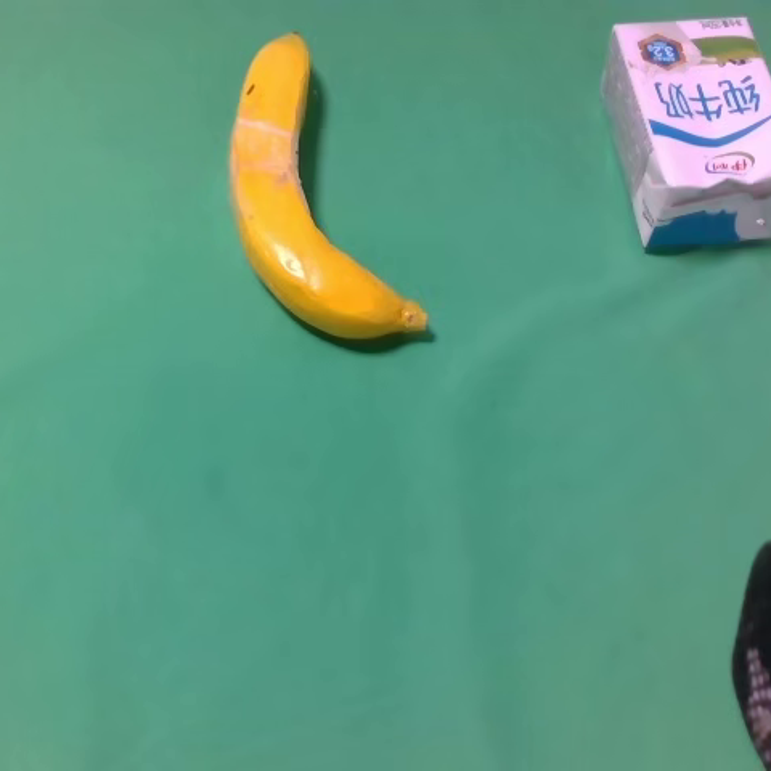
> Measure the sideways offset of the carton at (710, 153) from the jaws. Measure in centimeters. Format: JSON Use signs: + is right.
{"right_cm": 16.9}
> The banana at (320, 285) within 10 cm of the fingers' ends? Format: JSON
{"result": false}
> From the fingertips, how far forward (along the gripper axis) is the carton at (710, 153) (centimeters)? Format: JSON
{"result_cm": 31.1}
